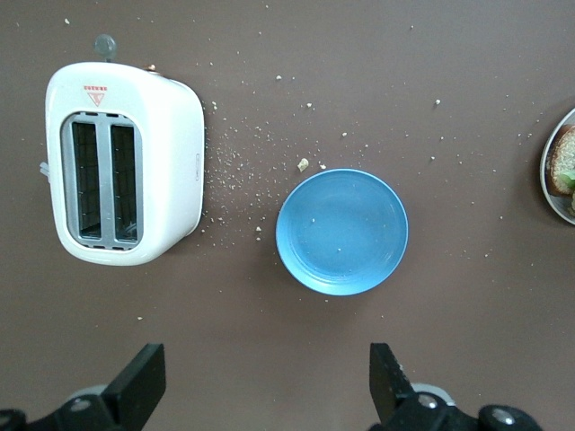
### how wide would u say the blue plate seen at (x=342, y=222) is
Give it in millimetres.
about 197 millimetres

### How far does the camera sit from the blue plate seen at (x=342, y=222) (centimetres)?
about 53.7 centimetres

